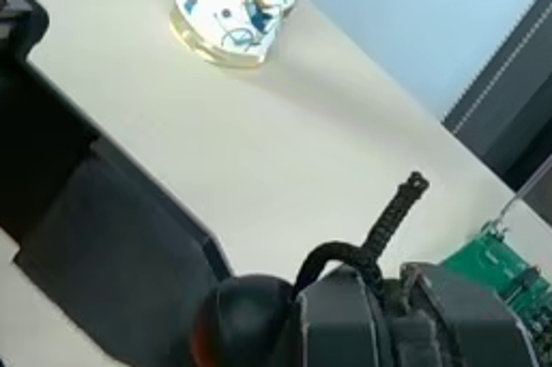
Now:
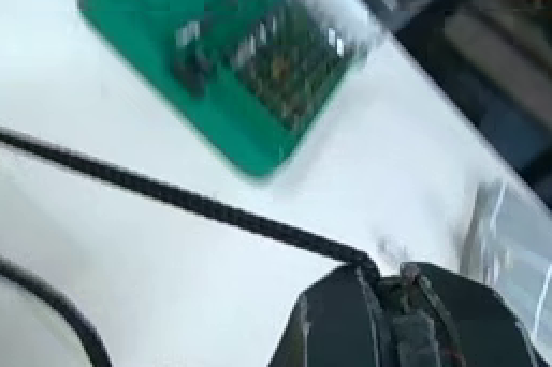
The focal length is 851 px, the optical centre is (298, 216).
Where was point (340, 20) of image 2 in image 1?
out of view
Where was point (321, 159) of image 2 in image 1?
out of view
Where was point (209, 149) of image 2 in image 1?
out of view
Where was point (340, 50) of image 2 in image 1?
out of view
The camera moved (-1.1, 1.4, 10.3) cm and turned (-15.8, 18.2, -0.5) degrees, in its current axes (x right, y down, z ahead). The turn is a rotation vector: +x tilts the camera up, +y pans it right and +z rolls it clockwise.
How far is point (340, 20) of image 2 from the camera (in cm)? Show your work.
Same point in image 1: out of view, so can't triangulate
Estimated depth ≈ 45.8 cm
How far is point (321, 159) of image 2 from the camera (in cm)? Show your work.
Same point in image 1: out of view, so can't triangulate
Estimated depth ≈ 41.1 cm
